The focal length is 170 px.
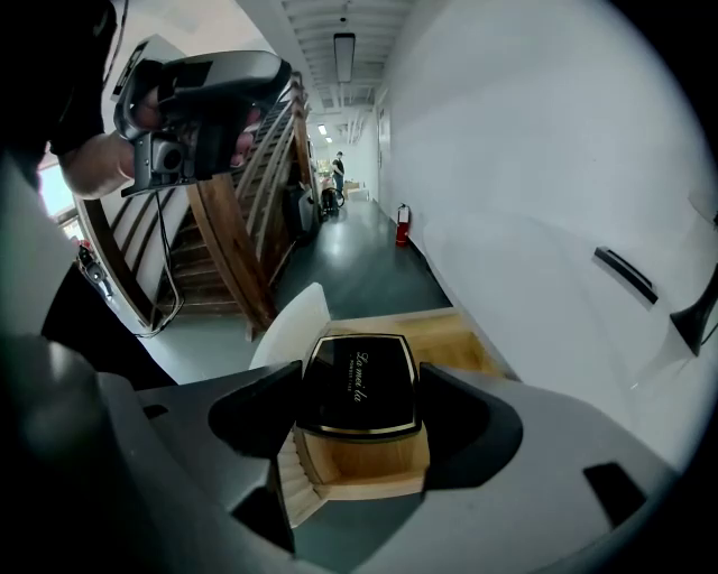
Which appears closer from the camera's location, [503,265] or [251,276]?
[503,265]

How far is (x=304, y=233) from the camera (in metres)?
2.115

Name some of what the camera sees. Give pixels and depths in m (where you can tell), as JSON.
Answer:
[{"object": "open drawer", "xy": [365, 462]}, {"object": "compact", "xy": [360, 383], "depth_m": 0.096}]

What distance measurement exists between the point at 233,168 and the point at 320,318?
0.692 ft

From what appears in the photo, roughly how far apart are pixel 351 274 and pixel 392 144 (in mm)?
2152

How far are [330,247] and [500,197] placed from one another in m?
1.809

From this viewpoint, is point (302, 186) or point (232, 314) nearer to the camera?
point (232, 314)

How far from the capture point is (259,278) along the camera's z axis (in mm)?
909

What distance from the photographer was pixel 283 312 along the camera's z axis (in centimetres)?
19.5

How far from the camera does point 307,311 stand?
0.218 meters

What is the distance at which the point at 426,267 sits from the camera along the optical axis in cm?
152.8

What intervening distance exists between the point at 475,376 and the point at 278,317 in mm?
194

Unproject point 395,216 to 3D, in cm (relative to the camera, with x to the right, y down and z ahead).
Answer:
(57.2, -103.6, 244.3)

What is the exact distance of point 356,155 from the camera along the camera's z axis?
4.032m

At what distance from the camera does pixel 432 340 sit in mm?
303

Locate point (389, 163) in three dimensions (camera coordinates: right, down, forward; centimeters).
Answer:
(51.6, -196.4, 236.2)

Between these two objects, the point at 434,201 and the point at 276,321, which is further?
the point at 434,201

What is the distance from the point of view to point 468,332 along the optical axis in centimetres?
30.6
